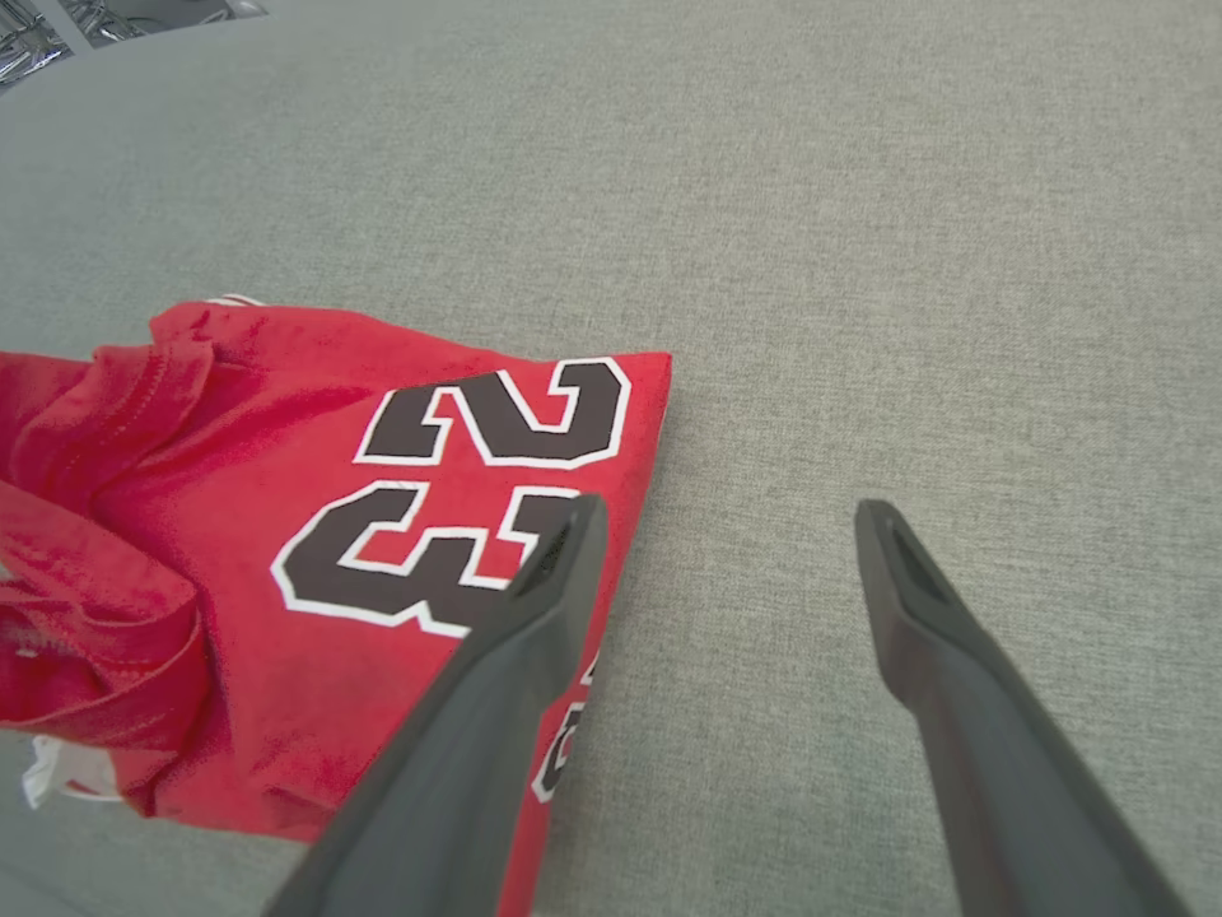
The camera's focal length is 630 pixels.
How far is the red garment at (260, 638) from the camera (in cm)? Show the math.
Actual span ≈ 16.2 cm
Endpoints: (235, 829), (304, 308)
Apparent span = sqrt((304 - 235)^2 + (829 - 308)^2) = 526 px
Distance from the camera = focal length * actual span / apparent span = 630 * 16.2 / 526 = 19.4 cm
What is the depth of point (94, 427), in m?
0.176
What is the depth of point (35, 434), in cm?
16.6
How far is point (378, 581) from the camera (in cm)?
15.9
